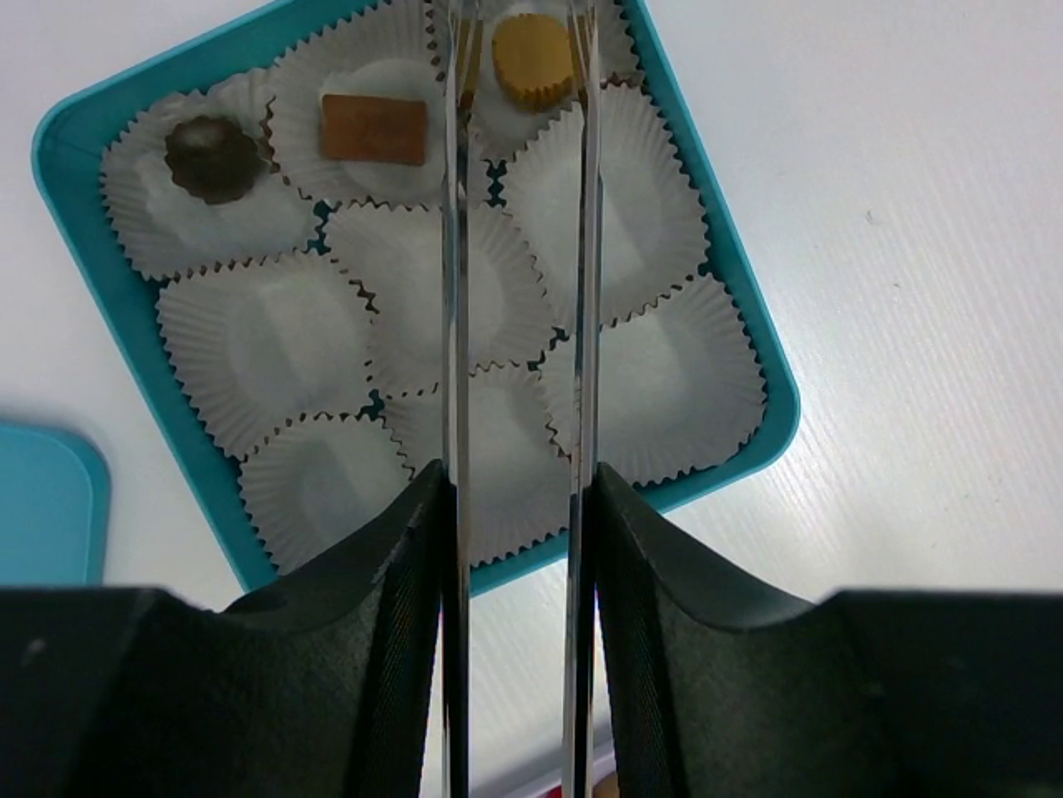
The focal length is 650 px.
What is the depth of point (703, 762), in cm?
6.6
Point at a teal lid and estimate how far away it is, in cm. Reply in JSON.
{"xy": [53, 474], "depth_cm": 25.0}
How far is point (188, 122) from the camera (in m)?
0.213
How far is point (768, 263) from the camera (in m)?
0.251
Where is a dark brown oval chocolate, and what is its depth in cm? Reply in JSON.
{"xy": [216, 162], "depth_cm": 21.8}
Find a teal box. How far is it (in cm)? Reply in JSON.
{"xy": [75, 132], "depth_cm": 19.3}
